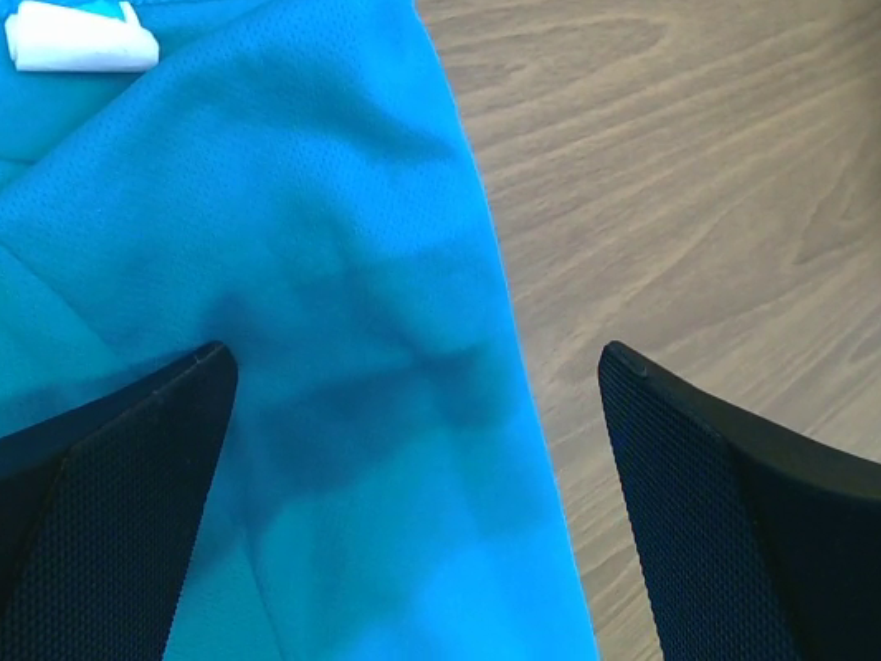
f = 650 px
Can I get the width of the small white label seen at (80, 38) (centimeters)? 1.2 centimeters.
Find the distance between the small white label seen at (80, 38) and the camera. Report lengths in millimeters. 128 millimeters.
